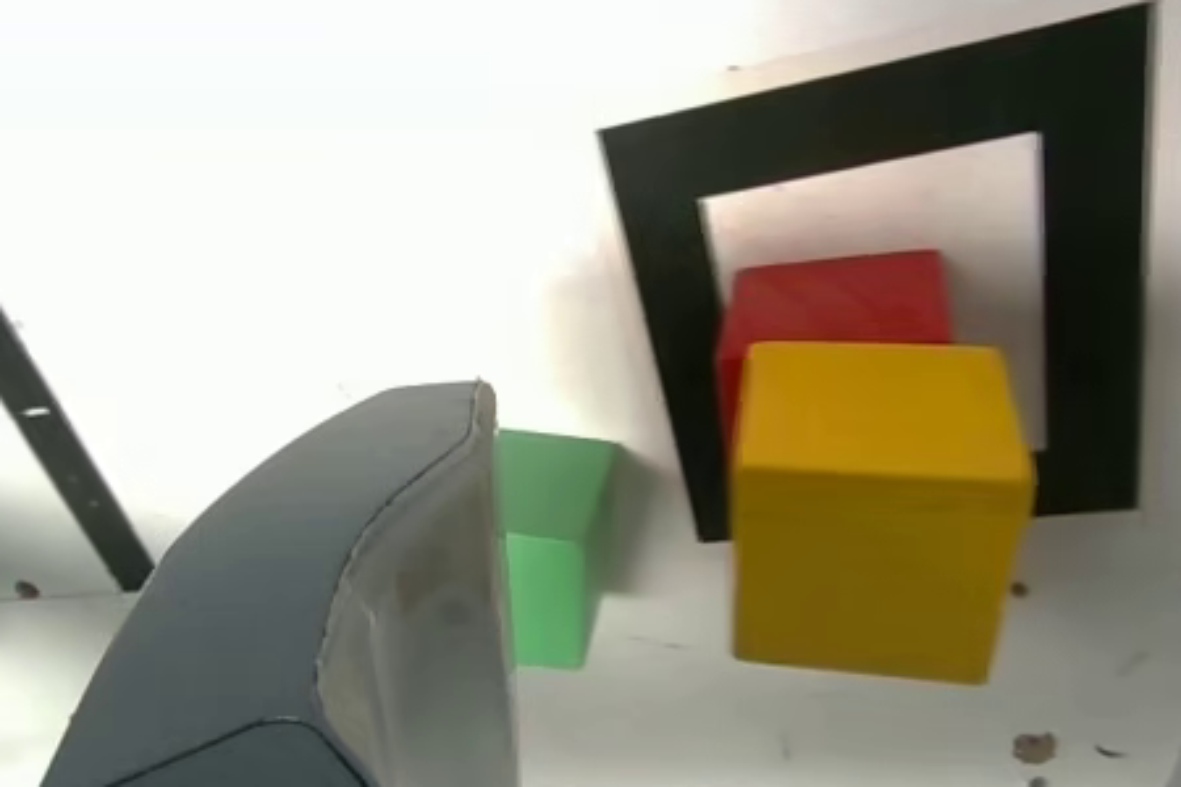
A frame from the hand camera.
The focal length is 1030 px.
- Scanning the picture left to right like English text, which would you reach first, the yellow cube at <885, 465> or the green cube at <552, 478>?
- The green cube.
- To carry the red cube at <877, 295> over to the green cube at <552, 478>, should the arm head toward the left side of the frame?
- Yes.
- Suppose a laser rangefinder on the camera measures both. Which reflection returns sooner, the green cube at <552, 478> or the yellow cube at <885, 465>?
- The yellow cube.
